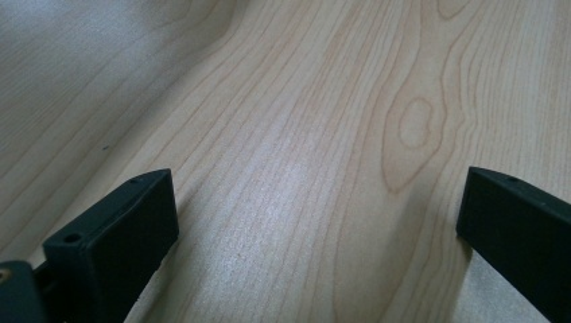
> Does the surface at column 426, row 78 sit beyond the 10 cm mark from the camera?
Yes
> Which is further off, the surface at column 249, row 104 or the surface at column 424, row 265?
The surface at column 249, row 104
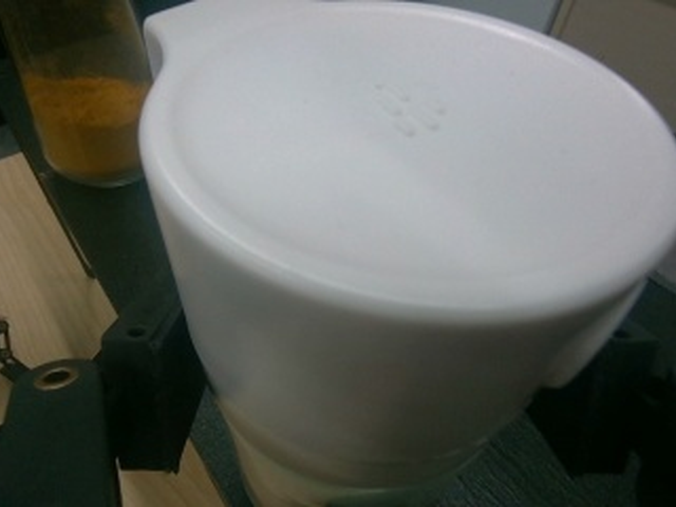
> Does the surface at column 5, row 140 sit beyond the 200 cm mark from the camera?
No
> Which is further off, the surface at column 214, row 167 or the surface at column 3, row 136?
The surface at column 3, row 136
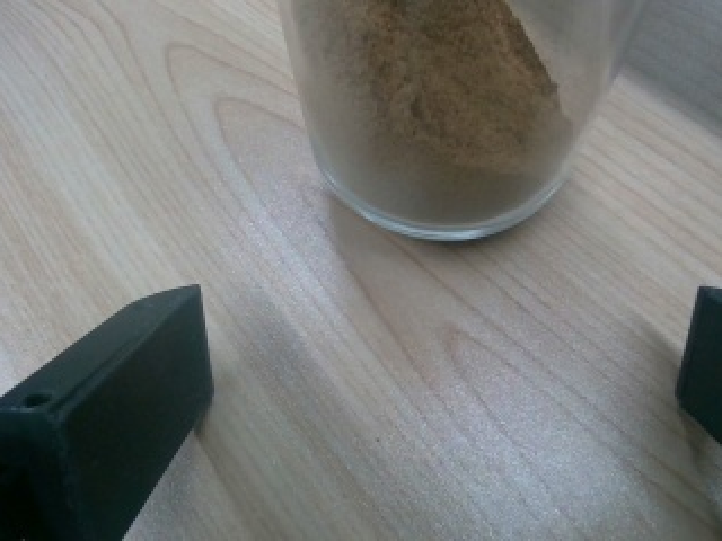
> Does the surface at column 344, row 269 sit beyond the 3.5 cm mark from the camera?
Yes
